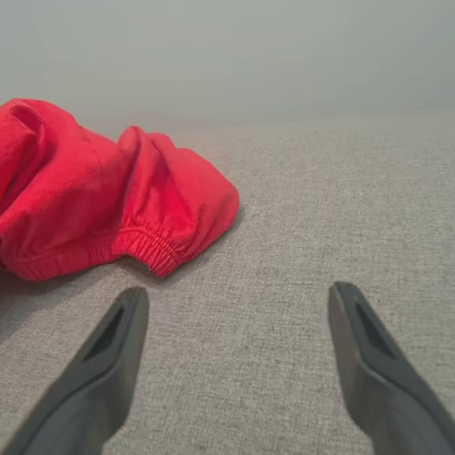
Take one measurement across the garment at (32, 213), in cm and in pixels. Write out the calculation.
True size ≈ 9.8 cm
Edge pixels: (2, 105), (51, 278)
Apparent size = √((51 - 2)² + (278 - 105)²) = 180 px
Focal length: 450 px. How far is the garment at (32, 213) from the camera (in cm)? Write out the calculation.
Distance = focal length · true size / apparent size = 450 · 9.8 / 180 = 24.5 cm
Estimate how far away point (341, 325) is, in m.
0.095
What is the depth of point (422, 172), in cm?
28.6
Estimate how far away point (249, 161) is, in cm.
34.7
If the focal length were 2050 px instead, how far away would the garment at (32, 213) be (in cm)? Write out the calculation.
Distance = focal length · true size / apparent size = 2050 · 9.8 / 180 = 111.6 cm
